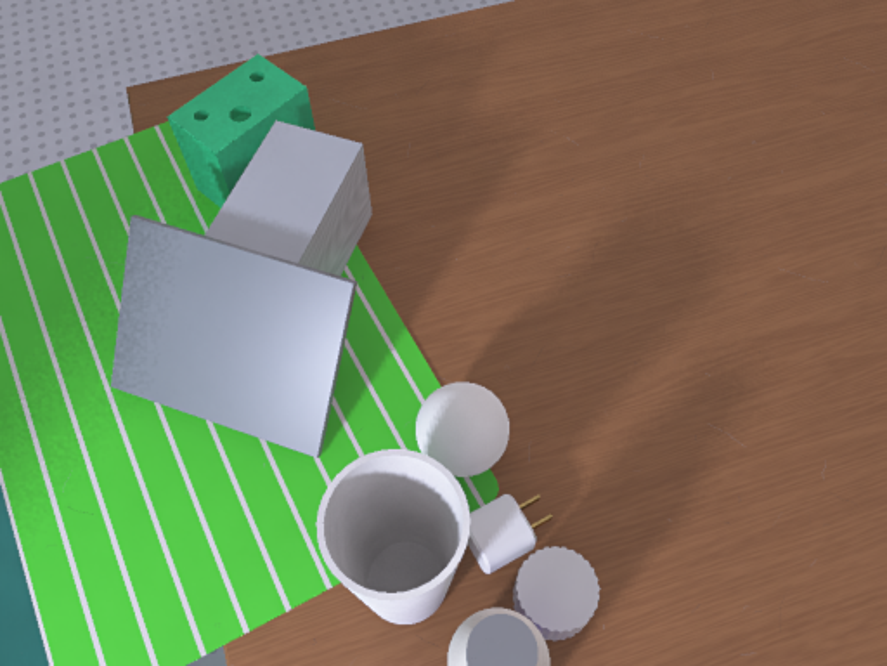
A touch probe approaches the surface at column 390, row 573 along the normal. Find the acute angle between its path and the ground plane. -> 90°
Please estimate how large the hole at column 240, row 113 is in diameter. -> 0.6 inches
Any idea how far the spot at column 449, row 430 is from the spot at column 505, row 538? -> 2.5 inches
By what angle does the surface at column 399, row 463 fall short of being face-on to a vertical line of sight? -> 83°
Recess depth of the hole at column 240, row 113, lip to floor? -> 0.3 inches
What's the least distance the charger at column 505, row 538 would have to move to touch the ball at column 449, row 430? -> 0.7 inches
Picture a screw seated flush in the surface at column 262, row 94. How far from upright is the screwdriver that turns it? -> 0°
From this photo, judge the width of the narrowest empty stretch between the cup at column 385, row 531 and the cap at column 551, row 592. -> 1.3 inches
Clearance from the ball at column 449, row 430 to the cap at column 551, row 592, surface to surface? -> 2.1 inches
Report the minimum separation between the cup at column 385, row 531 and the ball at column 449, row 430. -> 1.3 inches
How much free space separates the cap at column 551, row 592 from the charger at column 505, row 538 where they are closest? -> 0.2 inches
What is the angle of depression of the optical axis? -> 60°
